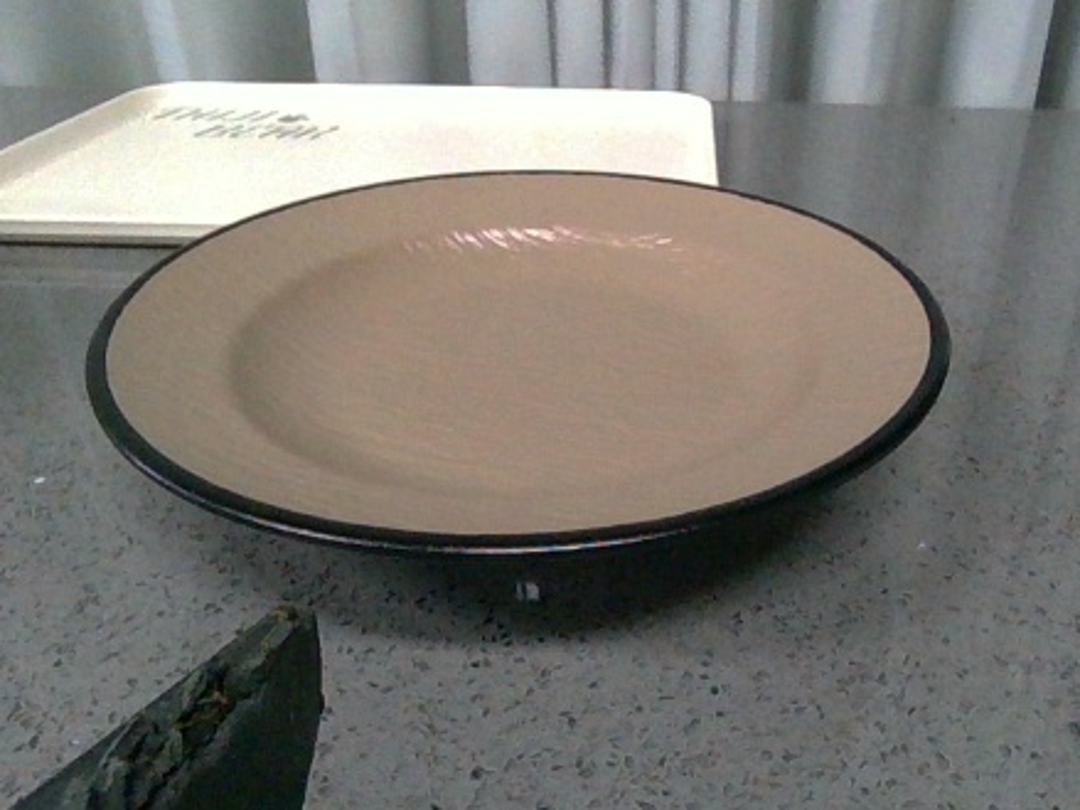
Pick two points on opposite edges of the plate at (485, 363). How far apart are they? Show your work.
Physical size: about 21.0 cm
Edges: (87, 363), (945, 363)
Size in pixels = 945 - 87 = 858 px
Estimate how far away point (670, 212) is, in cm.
34.7
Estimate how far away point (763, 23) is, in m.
0.660
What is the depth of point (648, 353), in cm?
30.8
